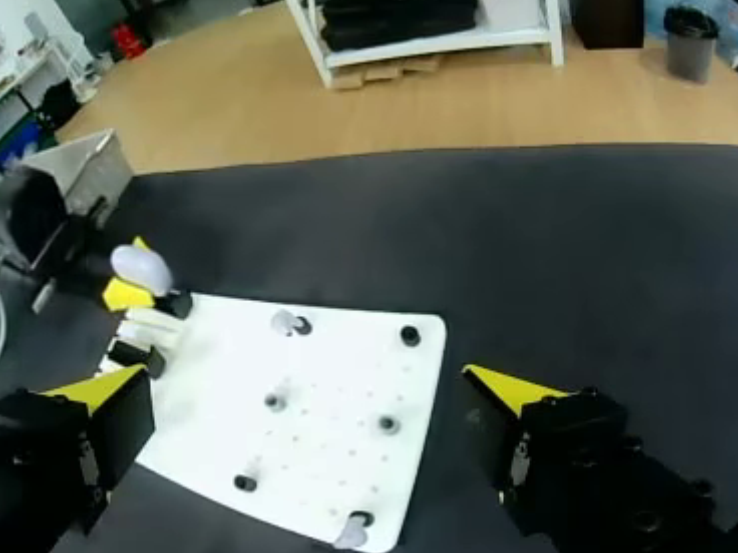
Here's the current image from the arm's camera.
**Question:** Estimate the distance from the camera to pixel 331,283. (Unit: millimeters) No need to be exact. Spell it out.
**Answer:** Three hundred thirty-five millimetres

**Question:** Does pixel 430,61 appear deeper in the image than pixel 231,413?
**Answer:** Yes

**Question:** how much further back is pixel 213,15 compared to pixel 584,425
(Unit: millimeters) No need to be exact. Spell it out.
**Answer:** Three thousand four hundred twenty-nine millimetres

**Question:** From the camera's point of view, is pixel 269,355 more than 130 millimetres away?
**Answer:** Yes

**Question:** Please determine how far apart pixel 331,283 and pixel 317,547 are. (Unit: millimeters) No need to be exact. Spell it out.
**Answer:** One hundred ninety-nine millimetres

**Question:** Kindly provide the distance between pixel 231,413 and pixel 584,425. (Unit: millimeters) No need to be exact. Spell it out.
**Answer:** Two hundred sixty-four millimetres

**Question:** Depth estimate for pixel 317,547, please. (Unit: millimeters) No need to be exact. Spell it out.
**Answer:** Two hundred twenty-one millimetres

